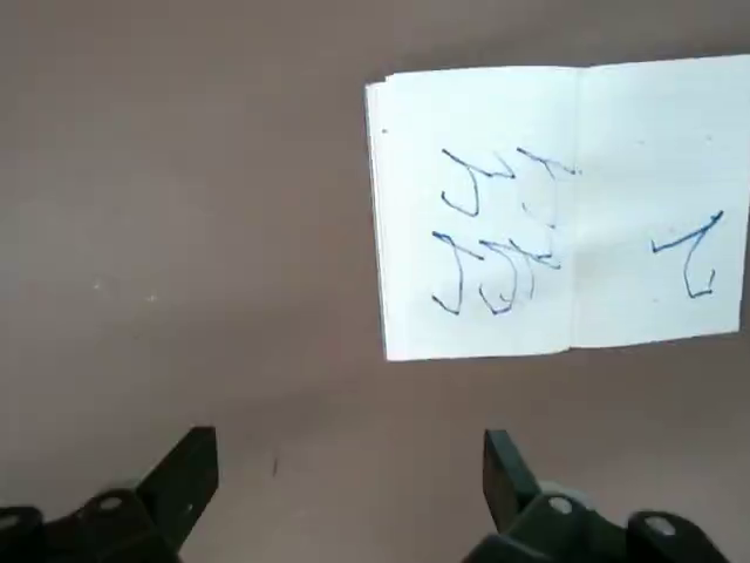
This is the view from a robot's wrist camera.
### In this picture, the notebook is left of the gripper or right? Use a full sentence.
To bring the tool in line with the notebook, nudge it right.

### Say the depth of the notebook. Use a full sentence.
The z-distance from the camera to the notebook is 33.6 centimetres.

